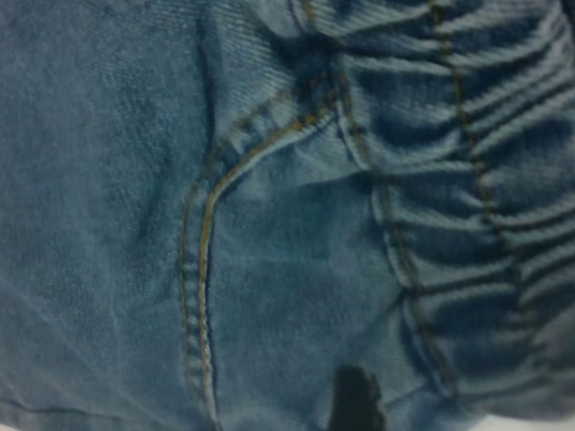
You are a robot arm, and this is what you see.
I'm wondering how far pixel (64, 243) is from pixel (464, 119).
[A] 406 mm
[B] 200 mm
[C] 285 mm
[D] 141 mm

D

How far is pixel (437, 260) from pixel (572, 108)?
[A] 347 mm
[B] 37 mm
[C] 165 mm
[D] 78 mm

B

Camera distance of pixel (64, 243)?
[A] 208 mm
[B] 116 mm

A

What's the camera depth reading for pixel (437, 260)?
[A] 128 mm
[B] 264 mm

A

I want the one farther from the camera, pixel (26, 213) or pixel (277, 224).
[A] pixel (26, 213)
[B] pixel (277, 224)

A

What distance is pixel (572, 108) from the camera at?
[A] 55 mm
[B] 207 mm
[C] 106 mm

C

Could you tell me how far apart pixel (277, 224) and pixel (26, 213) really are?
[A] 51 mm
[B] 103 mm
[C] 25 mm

B

